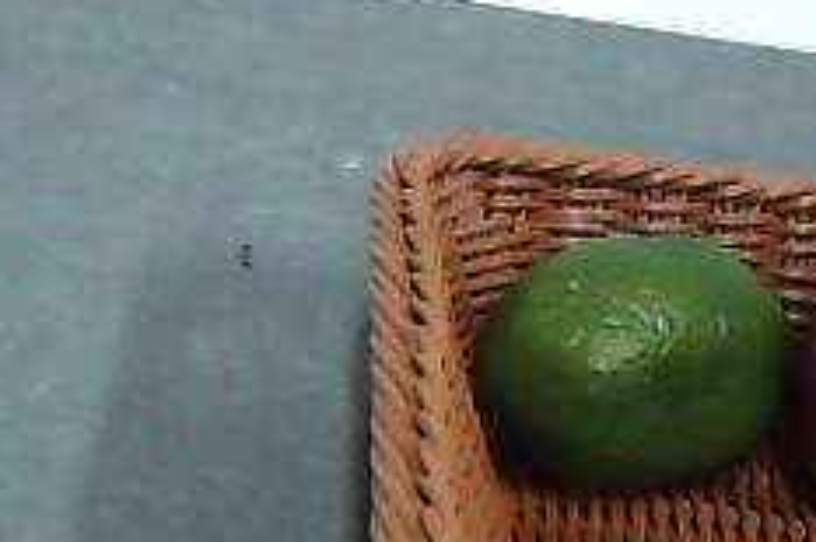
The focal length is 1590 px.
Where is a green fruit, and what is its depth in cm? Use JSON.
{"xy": [635, 351], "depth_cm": 33.9}
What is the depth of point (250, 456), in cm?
38.2
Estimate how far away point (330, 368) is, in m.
0.424
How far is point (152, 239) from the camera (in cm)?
47.1
